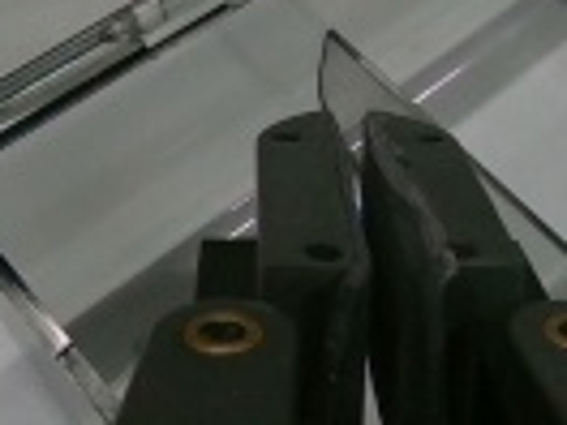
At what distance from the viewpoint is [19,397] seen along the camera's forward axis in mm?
137

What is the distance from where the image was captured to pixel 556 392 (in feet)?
0.22

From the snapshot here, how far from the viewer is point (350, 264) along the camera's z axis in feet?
0.27

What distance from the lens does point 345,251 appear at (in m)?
0.08

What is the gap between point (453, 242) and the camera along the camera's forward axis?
0.09 meters

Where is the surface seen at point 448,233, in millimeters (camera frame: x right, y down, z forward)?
(15, 2, 86)

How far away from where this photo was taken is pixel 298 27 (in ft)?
0.47

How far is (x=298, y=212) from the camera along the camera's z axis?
9.1 cm

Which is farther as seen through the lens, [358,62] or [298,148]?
[358,62]

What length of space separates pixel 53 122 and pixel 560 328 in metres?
0.06

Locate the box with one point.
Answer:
(19, 251)

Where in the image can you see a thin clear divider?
(341, 75)

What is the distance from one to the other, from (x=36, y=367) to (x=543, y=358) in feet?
0.29

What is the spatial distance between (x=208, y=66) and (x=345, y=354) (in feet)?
0.19

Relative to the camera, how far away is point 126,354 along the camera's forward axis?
5.44 inches

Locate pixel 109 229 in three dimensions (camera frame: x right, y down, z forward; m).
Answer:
(-0.027, 0.003, 0.145)
